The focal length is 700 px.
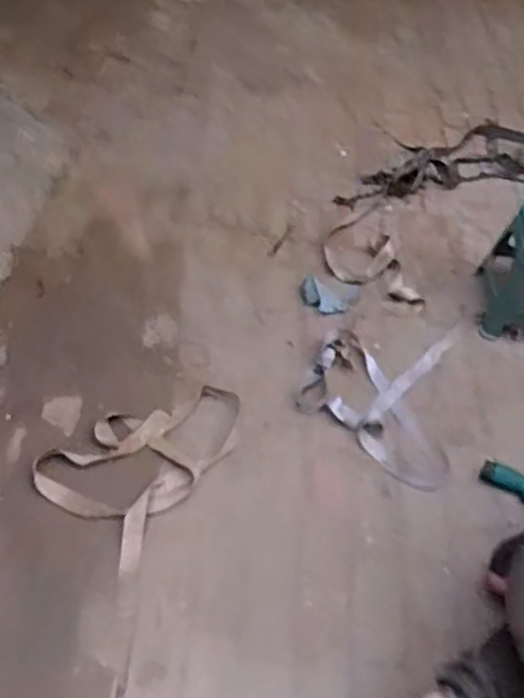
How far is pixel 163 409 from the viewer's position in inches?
73.08

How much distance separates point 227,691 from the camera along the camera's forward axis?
1440 mm

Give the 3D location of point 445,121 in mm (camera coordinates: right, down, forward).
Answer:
(714, -887, 2735)

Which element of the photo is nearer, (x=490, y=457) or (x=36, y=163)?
(x=490, y=457)

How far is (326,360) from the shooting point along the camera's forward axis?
200.3cm

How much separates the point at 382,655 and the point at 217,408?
0.720 metres

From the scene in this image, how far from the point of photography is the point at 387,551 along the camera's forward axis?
1694 millimetres

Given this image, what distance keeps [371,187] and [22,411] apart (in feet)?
4.608

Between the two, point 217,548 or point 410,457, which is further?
point 410,457

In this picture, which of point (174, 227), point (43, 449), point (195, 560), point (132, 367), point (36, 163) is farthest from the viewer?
point (174, 227)

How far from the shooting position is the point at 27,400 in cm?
186.7

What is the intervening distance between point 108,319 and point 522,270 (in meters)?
1.202

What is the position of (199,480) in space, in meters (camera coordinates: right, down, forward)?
(-0.154, 0.323, 1.715)

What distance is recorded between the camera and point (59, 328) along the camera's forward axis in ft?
6.795

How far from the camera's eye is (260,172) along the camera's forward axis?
2559 mm

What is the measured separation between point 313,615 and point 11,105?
1.864m

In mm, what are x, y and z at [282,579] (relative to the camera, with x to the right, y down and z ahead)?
(47, 531, 1613)

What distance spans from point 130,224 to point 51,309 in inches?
15.38

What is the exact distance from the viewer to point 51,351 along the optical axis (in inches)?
78.75

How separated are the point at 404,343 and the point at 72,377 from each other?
0.967 m

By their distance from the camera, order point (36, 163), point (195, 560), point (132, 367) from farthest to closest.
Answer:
point (36, 163)
point (132, 367)
point (195, 560)

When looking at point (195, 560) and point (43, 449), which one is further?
point (43, 449)

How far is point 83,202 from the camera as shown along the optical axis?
90.52 inches
